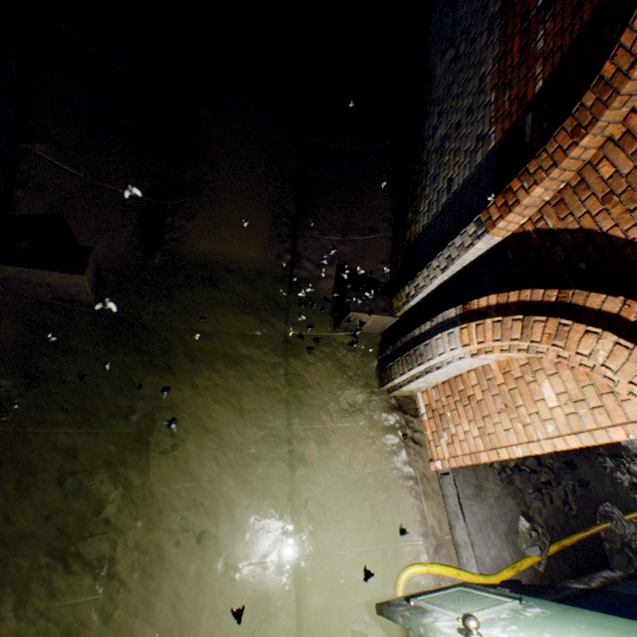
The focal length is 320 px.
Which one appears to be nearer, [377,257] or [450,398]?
[450,398]

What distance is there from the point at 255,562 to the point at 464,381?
2.82 metres

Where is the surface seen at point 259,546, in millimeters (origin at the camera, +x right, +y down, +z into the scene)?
(-590, 2276, 3174)

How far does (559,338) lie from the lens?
2211 mm

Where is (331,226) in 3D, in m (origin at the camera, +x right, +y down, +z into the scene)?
(0.20, -1.34, 4.64)

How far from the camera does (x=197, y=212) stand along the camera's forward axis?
4.08m

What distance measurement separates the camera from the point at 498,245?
10.2 ft

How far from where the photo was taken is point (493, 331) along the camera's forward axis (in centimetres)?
270

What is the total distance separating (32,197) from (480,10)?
5300 mm

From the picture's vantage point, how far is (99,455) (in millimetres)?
2926

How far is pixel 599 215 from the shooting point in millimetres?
2285

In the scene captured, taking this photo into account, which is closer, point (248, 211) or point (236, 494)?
point (236, 494)

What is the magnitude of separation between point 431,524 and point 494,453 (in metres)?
1.12

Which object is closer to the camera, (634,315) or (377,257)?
(634,315)

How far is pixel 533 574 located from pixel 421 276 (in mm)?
3683

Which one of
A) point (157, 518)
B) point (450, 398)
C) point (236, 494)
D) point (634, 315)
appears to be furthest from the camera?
point (450, 398)

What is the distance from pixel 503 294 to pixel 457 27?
374cm

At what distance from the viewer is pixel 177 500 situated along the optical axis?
10.2ft

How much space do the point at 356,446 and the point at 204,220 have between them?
3419 millimetres

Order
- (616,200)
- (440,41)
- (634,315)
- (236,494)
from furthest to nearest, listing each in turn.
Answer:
(440,41) > (236,494) > (616,200) > (634,315)

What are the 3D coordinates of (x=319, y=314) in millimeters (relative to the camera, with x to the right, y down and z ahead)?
(21, -64, 4523)

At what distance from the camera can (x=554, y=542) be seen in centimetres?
394

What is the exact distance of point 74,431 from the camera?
2922mm
